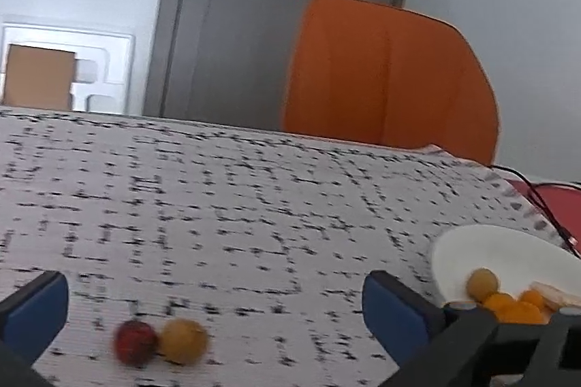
Question: Find the distance between the brownish fruit at 182,339 and the camera. Report lengths in cm. Just the number.
Answer: 25.8

Question: Tell me which of the white plate at 523,260 and the red fruit at 133,339 is more distant from the lens.
Answer: white plate

Question: 4.2 cm: is the brownish fruit at 182,339 wider than that? Reply YES or NO.
Answer: NO.

